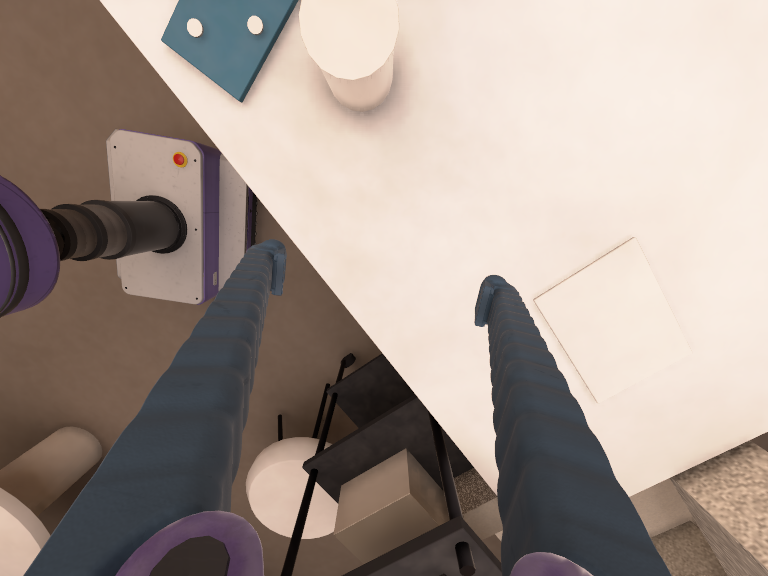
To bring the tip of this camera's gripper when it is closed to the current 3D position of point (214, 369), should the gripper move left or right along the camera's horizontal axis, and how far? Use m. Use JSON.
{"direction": "left", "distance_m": 0.050}

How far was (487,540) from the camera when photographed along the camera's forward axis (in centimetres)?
175.3

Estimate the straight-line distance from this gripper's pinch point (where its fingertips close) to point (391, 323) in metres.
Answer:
0.228

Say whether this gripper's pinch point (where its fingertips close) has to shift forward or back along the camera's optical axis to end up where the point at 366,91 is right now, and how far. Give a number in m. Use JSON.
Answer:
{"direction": "forward", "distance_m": 0.055}

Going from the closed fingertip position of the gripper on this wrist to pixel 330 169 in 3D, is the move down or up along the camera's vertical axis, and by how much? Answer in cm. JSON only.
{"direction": "up", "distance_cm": 17.1}

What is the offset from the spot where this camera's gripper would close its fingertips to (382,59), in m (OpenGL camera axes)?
(0.000, 0.222, 0.001)

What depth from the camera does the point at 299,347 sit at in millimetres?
1424

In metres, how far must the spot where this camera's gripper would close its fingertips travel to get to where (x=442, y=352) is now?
0.282

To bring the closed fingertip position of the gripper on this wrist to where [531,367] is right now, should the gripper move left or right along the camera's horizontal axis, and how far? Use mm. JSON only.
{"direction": "right", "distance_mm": 62}

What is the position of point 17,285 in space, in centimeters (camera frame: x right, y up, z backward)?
(-65.8, 0.4, -53.8)

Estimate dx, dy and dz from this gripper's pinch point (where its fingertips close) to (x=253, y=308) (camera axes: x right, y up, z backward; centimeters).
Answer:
(-6.0, -1.7, 16.4)

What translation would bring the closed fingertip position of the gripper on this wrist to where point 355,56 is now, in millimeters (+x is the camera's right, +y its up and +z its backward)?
(-28, 225, 1)

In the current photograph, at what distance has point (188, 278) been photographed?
3.571ft

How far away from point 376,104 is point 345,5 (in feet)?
0.436

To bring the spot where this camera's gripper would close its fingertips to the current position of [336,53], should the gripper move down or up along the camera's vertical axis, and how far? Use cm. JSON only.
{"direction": "up", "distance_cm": 22.8}

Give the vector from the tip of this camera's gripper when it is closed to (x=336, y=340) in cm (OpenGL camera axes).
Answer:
(-22.3, -25.5, -110.9)

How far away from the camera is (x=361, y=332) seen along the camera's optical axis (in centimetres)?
139.9

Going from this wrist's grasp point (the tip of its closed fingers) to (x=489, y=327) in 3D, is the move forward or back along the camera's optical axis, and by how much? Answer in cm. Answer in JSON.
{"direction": "back", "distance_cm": 6.5}

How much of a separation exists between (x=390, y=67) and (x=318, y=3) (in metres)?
0.097

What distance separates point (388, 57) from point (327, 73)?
0.070 m
